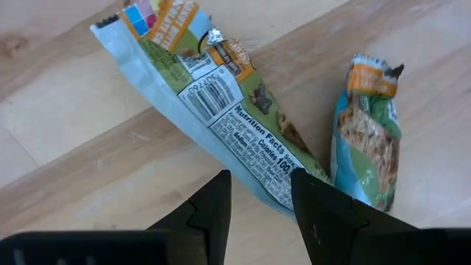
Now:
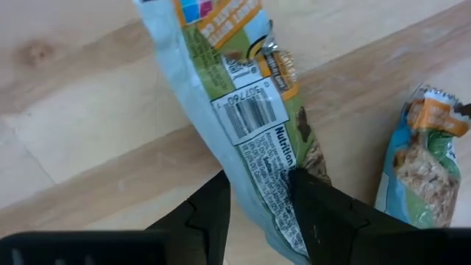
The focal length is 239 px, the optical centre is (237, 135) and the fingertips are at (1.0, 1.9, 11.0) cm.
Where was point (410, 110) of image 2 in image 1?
[348, 76]
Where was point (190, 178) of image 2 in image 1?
[165, 151]
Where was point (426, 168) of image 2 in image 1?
[363, 126]
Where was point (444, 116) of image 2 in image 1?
[379, 81]
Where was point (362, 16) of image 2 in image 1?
out of view
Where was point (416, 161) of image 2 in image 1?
[353, 120]
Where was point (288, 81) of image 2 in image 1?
[240, 64]
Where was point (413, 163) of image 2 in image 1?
[351, 121]
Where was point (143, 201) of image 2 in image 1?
[122, 177]
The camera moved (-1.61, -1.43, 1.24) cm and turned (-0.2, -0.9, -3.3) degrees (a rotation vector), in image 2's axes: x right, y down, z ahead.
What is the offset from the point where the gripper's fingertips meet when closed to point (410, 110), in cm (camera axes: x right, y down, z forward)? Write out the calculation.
Same point in image 1: (348, 76)
Lens distortion: small
Without the rotation = (348, 76) rotated by (0.2, 0.9, 3.3) degrees = (356, 81)
Disparity in x = 356 - 410 = -54 px
Pixels from centre = 356 - 237 = 119 px
Depth = (focal length * move right - pixels from centre * move ahead) / disparity = (239 * (-1.61) - 119 * 1.24) / (-54) = (-384.79 - 147.56) / (-54) = -532.35 / (-54) = 9.9 cm
Right of the camera = (x - centre x) * depth / focal length = (410 - 237) * 9.9 / 239 = 7.2 cm
Down from the camera = (y - centre y) * depth / focal length = (110 - 135) * 9.9 / 239 = -1.0 cm
Offset = (right, down, depth) - fingertips = (7.2, -1.0, 9.9) - (1.0, 1.9, 11.0) = (6.2, -2.9, -1.1) cm
Between the fingers? no
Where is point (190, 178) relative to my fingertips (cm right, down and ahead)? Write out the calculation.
Same point in image 1: (165, 151)
Lens distortion: small
Without the rotation = (165, 151) rotated by (0.2, 0.9, 3.3) degrees = (168, 146)
Disparity in y = 146 - 178 = -32 px
Pixels from centre = 146 - 135 = 11 px
Depth = (focal length * move down - pixels from centre * move ahead) / disparity = (239 * (-1.43) - 11 * 1.24) / (-32) = (-341.77 - 13.64) / (-32) = -355.41 / (-32) = 11.1 cm
Right of the camera = (x - centre x) * depth / focal length = (190 - 237) * 11.1 / 239 = -2.2 cm
Down from the camera = (y - centre y) * depth / focal length = (178 - 135) * 11.1 / 239 = 2.0 cm
Offset = (right, down, depth) - fingertips = (-2.2, 2.0, 11.1) - (1.0, 1.9, 11.0) = (-3.2, 0.1, 0.1) cm
Between the fingers? maybe
